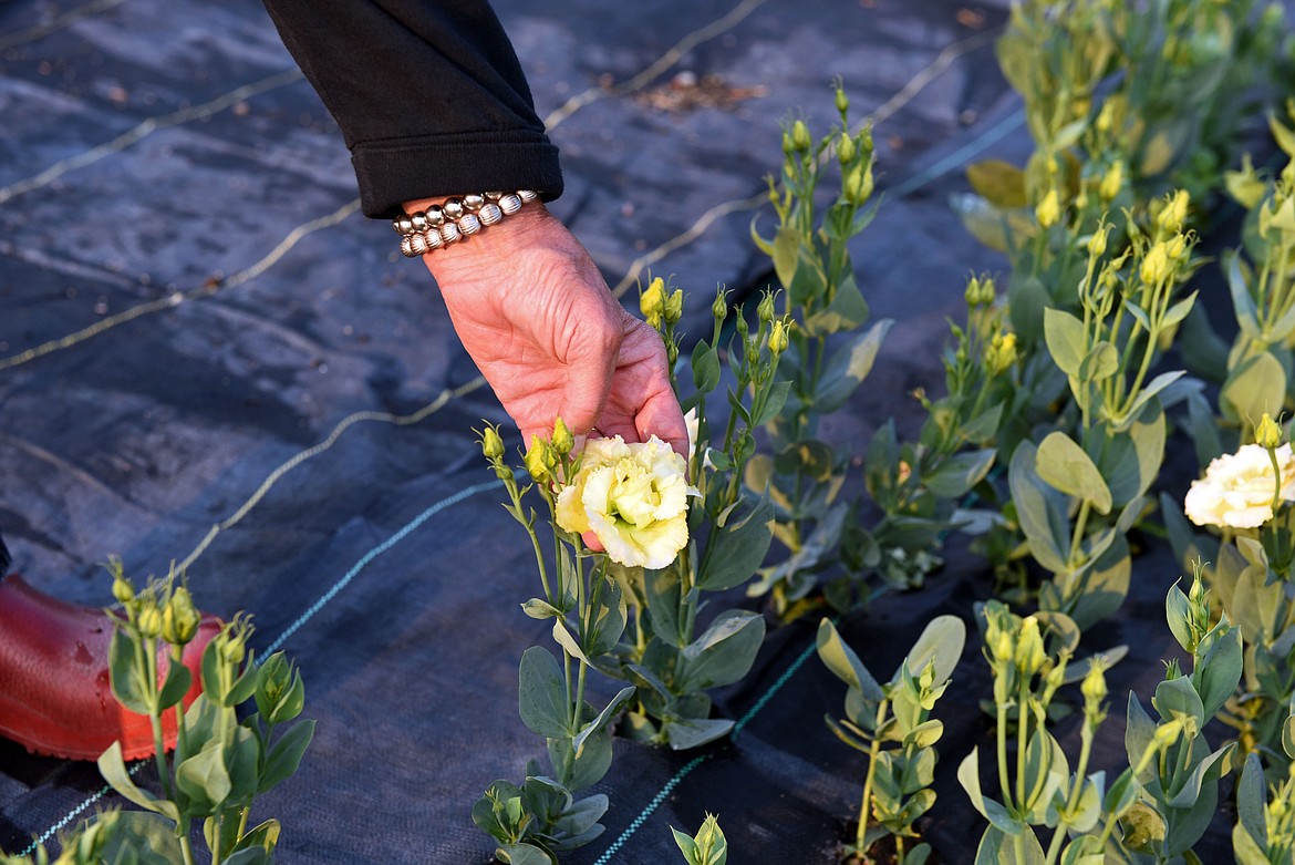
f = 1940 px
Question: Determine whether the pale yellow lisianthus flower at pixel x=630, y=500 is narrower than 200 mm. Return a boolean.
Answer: True

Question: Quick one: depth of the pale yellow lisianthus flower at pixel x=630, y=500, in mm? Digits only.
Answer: 966

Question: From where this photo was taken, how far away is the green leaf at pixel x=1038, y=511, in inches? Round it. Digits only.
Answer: 47

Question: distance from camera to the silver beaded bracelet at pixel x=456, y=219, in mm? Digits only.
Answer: 1081

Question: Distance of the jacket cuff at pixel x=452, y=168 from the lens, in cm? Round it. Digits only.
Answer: 107

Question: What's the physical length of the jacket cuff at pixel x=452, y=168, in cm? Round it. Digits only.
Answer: 11

